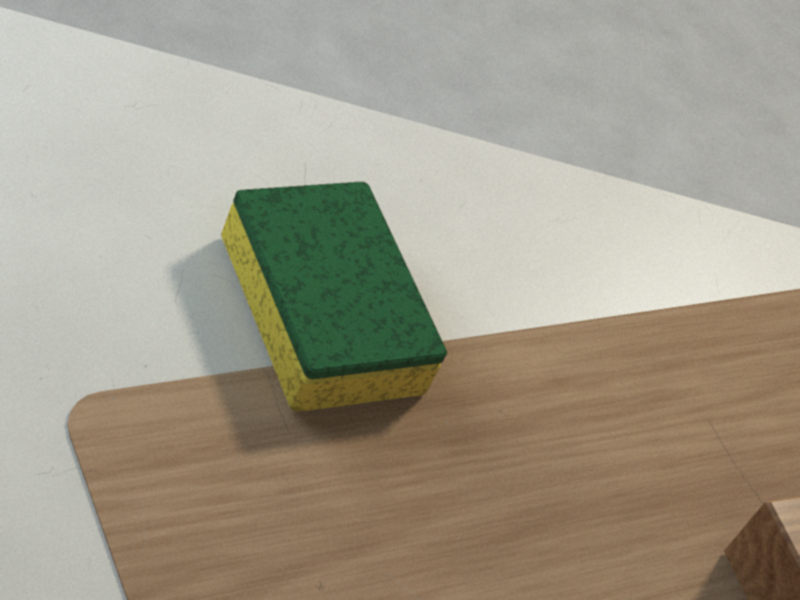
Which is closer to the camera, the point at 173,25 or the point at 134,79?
the point at 134,79

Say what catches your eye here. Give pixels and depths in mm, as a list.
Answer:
- sponge (331, 295): 639 mm

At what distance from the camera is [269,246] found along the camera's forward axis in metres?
0.645

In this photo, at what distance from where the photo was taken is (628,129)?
1.927m

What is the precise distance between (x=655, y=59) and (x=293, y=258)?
4.743 ft

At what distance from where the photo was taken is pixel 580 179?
76.9 cm

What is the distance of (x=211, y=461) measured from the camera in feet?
1.995

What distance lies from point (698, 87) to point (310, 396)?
4.818ft

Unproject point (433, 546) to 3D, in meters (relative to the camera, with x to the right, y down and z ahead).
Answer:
(0.012, 0.087, 0.615)

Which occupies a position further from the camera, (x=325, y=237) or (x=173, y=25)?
(x=173, y=25)

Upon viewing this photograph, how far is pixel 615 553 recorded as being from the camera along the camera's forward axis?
2.095ft

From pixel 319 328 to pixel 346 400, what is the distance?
0.030 meters

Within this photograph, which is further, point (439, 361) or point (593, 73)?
point (593, 73)

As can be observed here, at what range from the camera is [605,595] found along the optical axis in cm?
62.5

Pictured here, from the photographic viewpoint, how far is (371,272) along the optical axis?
2.143 feet

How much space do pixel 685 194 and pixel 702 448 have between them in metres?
1.227

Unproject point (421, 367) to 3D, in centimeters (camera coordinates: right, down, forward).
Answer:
(0.8, 2.5, 64.0)

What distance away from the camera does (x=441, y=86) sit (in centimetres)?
187.4
